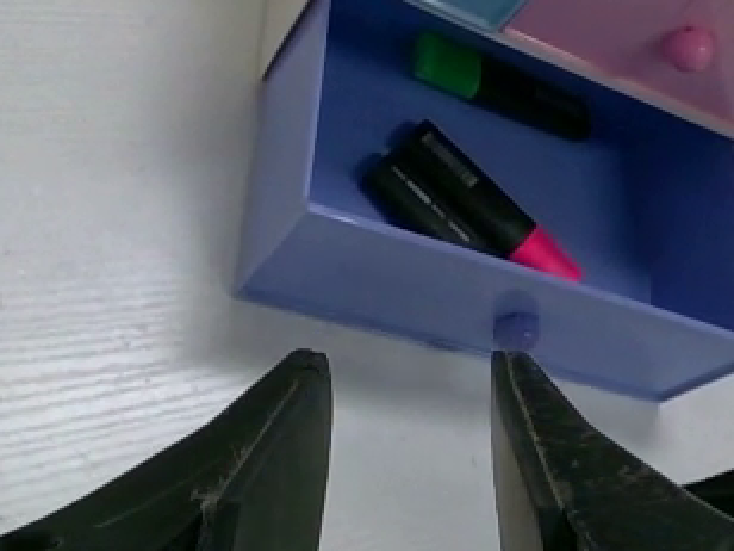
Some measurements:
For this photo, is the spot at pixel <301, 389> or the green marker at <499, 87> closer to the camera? spot at pixel <301, 389>
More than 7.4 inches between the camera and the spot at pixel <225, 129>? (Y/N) Y
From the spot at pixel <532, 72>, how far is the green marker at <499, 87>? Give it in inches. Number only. 1.0
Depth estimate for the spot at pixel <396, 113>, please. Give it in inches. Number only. 17.8
